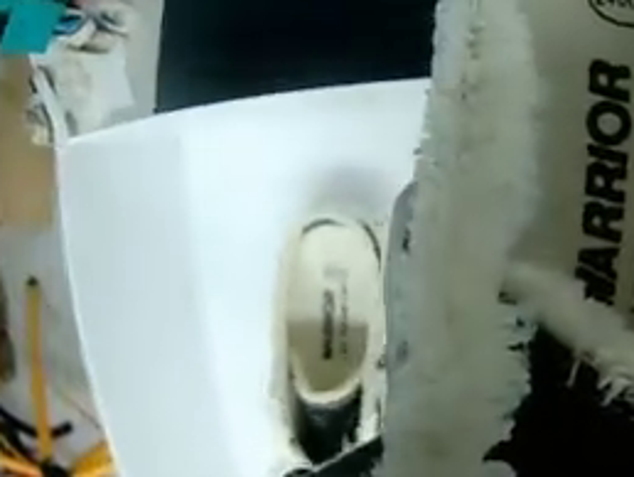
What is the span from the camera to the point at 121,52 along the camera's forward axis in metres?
1.257

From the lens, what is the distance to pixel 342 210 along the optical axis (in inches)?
14.12

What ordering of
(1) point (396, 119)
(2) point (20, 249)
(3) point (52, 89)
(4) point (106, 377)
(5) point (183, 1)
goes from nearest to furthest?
(4) point (106, 377)
(1) point (396, 119)
(5) point (183, 1)
(3) point (52, 89)
(2) point (20, 249)

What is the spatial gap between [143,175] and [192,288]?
97 millimetres

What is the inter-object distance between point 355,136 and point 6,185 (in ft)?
4.556

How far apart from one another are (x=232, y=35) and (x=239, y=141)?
0.270 feet

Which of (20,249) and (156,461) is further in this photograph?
(20,249)

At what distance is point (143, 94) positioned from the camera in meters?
1.248

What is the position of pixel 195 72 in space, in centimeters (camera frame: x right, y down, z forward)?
(-9.8, -12.6, 38.2)

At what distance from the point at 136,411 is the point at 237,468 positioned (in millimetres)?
128

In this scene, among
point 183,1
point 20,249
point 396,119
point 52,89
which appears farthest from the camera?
point 20,249

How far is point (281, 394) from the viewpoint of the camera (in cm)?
32.1

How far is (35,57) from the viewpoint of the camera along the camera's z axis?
1.248 m

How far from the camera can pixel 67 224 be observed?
280mm

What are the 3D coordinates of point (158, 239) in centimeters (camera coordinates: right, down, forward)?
(-11.9, 0.1, 37.6)

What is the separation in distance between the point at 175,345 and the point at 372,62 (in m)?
0.253

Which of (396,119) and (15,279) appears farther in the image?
(15,279)

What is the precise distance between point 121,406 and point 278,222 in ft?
0.559

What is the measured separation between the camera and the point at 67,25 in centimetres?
120.2

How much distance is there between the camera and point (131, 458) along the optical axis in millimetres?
318

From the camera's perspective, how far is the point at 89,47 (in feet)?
4.112

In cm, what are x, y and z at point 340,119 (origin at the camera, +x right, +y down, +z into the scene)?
(1.4, -8.1, 34.9)
